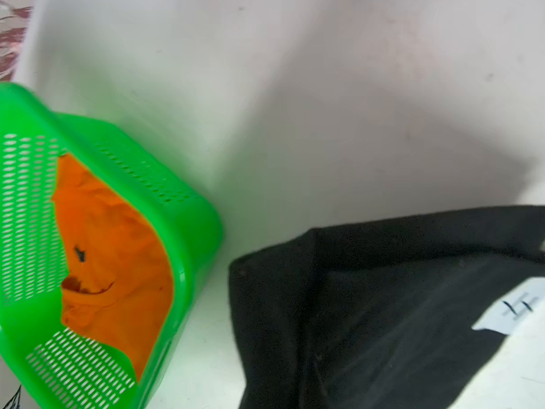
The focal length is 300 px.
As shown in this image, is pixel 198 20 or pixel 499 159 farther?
pixel 198 20

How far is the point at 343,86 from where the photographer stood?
222 mm

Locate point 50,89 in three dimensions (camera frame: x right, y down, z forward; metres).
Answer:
(-0.278, -0.134, 0.384)

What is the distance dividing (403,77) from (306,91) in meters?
0.071

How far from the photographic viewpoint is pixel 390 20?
19.9 centimetres

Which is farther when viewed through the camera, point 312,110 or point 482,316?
point 312,110

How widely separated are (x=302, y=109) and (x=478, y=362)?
21.8cm

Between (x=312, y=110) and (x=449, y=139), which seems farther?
(x=312, y=110)

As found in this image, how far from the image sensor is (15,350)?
40.0 cm

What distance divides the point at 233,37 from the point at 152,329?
0.303 metres

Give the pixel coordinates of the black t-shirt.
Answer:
(387,333)

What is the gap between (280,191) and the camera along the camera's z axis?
268 mm

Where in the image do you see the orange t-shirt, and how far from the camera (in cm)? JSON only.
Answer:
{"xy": [116, 255], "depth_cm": 34.1}

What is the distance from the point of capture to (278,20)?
232mm

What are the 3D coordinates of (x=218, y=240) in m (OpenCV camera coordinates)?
(-0.052, 0.033, 0.292)

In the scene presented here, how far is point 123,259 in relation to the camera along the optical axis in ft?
1.110

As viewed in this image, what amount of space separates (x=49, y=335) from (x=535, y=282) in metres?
0.545

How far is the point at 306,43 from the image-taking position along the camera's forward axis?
22.6 centimetres

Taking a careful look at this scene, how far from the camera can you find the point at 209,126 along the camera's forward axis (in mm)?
285
